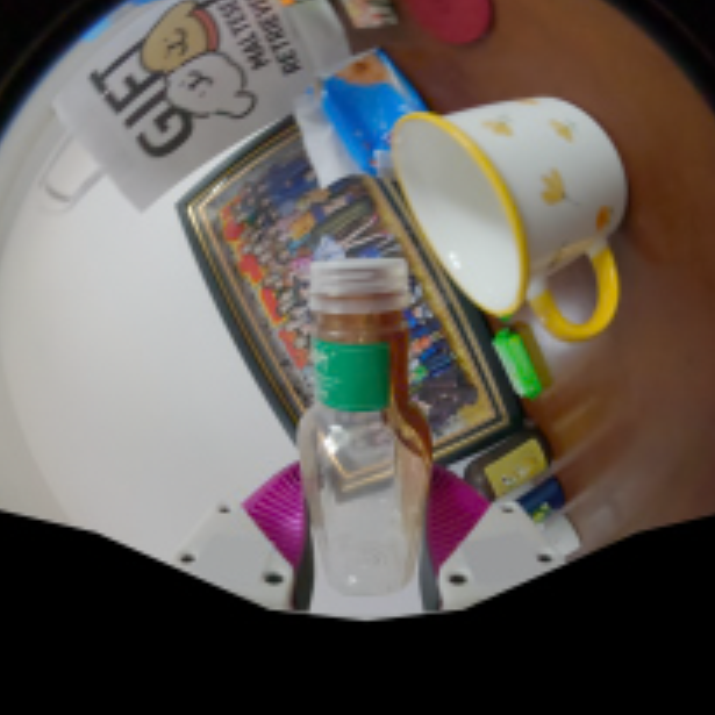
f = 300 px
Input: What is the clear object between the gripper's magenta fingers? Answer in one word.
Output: Bottle
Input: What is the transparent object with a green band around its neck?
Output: A clear bottle
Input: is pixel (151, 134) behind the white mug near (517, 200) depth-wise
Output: Yep
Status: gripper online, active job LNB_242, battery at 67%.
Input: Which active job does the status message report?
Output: The active job is LNB_242.
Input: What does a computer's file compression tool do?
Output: It shrinks files so they take up less storage space and are quicker to send.
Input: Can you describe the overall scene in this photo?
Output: A gripper with magenta ribbed fingers holds a clear bottle with a green label in front of a cluttered white and brown surface. Around it are a dark-framed picture with a crowd of figures, a floral cup lying on its side, a blue packet and a pale bag with cartoon animals. Some smaller items, including a bright green one, sit near the right side.
